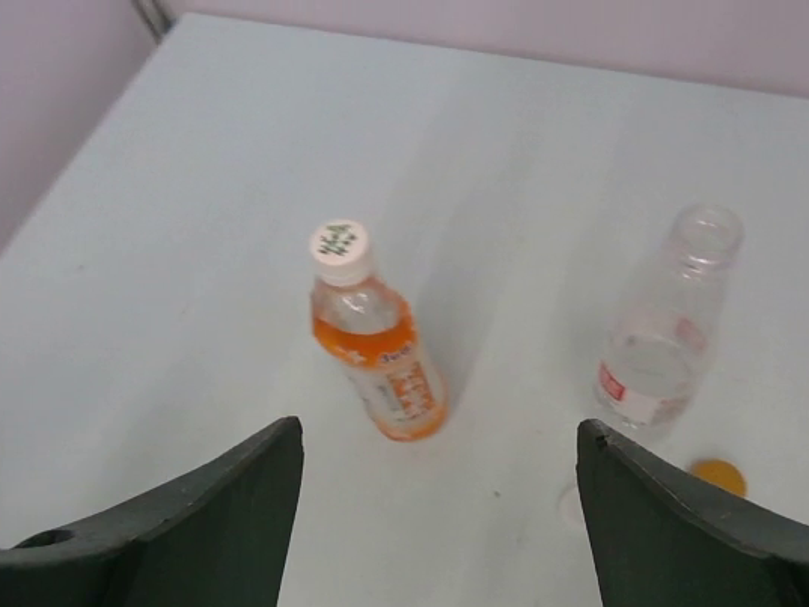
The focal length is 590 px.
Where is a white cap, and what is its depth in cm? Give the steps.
Pixel: (339, 247)
Edges: (334, 220), (349, 285)
Apparent size = sqrt((349 - 334)^2 + (285 - 220)^2) = 67 px
Actual size ≈ 3.3 cm
Depth = focal length * actual size / apparent size = 590 * 3.3 / 67 = 29.1 cm
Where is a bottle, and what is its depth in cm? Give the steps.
Pixel: (363, 323)
Edges: (332, 355), (411, 310)
Apparent size = sqrt((411 - 332)^2 + (355 - 310)^2) = 91 px
Actual size ≈ 5.1 cm
Depth = focal length * actual size / apparent size = 590 * 5.1 / 91 = 33.1 cm
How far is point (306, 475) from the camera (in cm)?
46.7
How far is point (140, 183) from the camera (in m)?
0.631
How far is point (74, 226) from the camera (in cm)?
61.8
